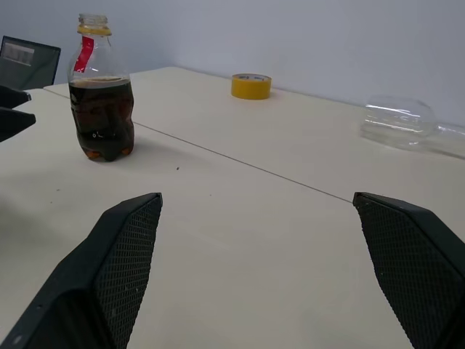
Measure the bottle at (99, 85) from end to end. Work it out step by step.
Physical span ≈ 15.7 cm
Opposite edges: (91, 14), (109, 160)
Span in the image = √((109 − 91)² + (160 − 14)²) = 147 px
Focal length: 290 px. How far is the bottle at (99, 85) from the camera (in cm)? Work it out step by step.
Depth = focal length × physical span / span in the image = 290 × 15.7 / 147 = 31.0 cm
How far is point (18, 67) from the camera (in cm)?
83.0
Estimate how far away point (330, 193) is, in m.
0.308
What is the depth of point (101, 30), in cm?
29.5
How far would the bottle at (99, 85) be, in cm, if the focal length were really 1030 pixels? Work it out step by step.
Depth = focal length × physical span / span in the image = 1030 × 15.7 / 147 = 110.0 cm
